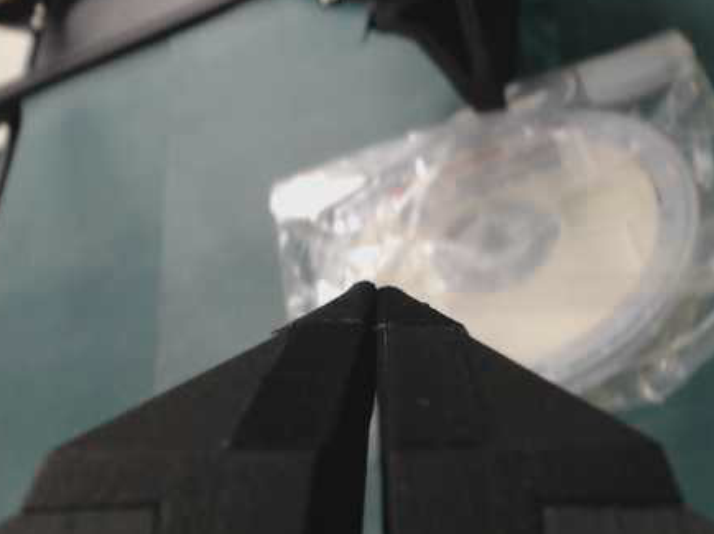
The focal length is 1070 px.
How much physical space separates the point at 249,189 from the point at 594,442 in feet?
1.609

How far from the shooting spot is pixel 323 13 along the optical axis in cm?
64.9

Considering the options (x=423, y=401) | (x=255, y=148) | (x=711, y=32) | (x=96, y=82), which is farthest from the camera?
(x=96, y=82)

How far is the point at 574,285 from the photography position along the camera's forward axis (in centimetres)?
43.0

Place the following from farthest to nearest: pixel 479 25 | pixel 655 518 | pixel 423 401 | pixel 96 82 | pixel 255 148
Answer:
pixel 96 82 → pixel 255 148 → pixel 479 25 → pixel 423 401 → pixel 655 518

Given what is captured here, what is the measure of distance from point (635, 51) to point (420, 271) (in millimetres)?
153

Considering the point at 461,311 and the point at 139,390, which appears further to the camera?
the point at 139,390

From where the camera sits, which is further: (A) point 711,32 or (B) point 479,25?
(A) point 711,32

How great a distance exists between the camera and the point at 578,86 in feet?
1.669

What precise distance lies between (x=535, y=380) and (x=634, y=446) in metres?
0.022

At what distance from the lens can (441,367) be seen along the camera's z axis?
112 mm

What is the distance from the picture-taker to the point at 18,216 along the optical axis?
642 millimetres

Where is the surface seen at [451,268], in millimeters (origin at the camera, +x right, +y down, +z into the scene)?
(41, 1, 465)

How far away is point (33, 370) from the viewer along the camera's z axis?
0.543m

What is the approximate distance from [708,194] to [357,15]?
27.2cm

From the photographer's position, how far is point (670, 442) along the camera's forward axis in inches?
14.79

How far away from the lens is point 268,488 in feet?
0.292

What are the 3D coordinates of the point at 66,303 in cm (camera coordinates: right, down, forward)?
(-15.3, 1.9, 56.8)

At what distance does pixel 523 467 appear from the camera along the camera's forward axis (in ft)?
0.269

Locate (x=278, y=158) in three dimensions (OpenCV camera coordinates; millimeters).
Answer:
(-42, -58, 573)

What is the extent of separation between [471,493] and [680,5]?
49.0cm

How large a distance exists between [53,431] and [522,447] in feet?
1.491

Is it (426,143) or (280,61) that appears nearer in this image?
(426,143)
